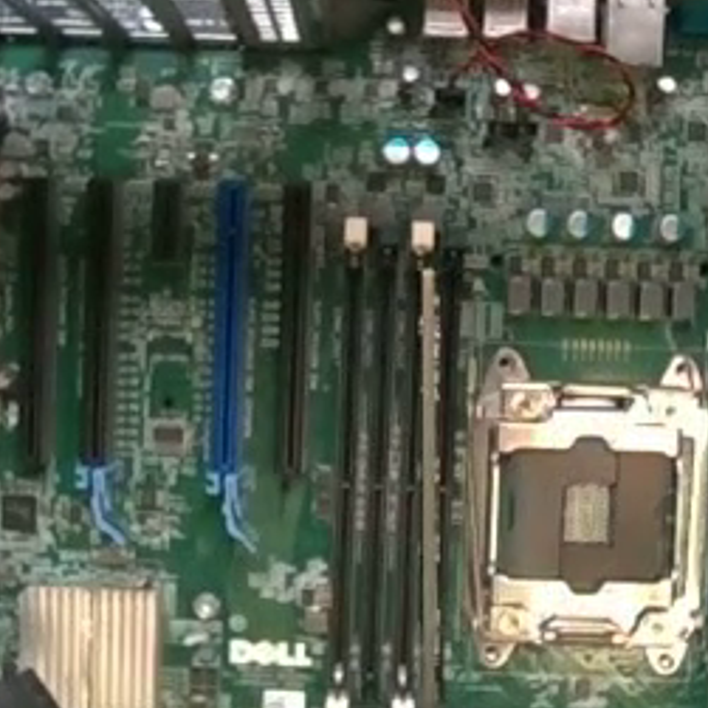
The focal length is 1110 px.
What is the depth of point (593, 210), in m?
0.353
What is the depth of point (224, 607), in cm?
35.9
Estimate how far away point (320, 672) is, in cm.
36.0
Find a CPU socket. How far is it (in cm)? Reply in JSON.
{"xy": [590, 483], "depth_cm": 35.5}
